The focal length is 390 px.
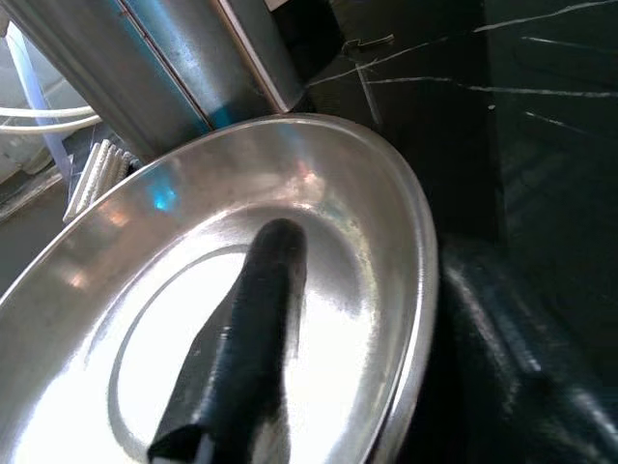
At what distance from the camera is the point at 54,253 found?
0.188 meters

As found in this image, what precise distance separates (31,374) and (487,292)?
0.632 feet

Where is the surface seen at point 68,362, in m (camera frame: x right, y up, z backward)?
(-0.113, -0.065, -0.179)

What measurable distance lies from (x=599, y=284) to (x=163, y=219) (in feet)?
0.610

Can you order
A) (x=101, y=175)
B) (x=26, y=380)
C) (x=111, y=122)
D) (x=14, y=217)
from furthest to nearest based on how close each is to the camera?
(x=14, y=217) > (x=101, y=175) > (x=111, y=122) > (x=26, y=380)

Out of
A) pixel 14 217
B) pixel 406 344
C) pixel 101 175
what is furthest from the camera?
pixel 14 217

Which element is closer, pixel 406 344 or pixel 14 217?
pixel 406 344

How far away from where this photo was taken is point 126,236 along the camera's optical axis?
203 mm

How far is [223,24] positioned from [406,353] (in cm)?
17.3

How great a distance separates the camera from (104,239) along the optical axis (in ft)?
0.655

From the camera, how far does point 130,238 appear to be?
20.3 cm

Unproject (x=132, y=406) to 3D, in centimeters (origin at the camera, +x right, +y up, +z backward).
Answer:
(-6.7, -7.0, -14.6)

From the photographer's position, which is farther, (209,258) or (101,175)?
(101,175)

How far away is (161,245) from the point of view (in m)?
0.205

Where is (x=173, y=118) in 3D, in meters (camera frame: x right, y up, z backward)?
(-0.072, 0.056, -0.204)

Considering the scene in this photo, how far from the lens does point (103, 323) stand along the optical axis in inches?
7.52

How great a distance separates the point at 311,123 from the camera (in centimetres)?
15.0

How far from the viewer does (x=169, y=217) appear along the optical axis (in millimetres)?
204

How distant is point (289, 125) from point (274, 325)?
0.111 meters

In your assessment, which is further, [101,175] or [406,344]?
[101,175]

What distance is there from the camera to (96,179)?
24.8cm

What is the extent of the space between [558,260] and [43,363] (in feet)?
0.687

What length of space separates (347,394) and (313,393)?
0.011m
